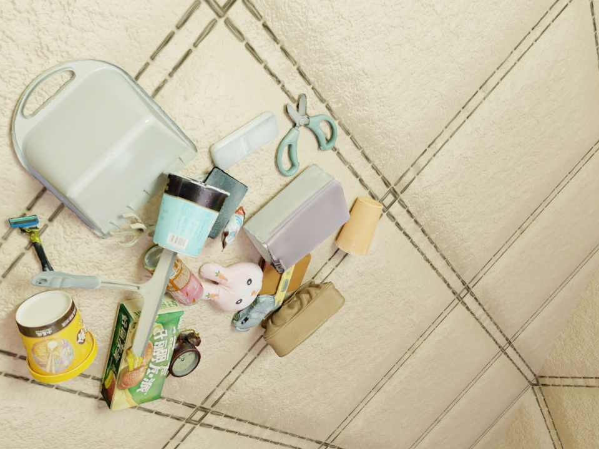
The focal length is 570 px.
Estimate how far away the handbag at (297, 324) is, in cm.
132.0
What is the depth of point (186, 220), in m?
0.882
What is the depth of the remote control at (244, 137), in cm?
101.6
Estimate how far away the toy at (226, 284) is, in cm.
118.3
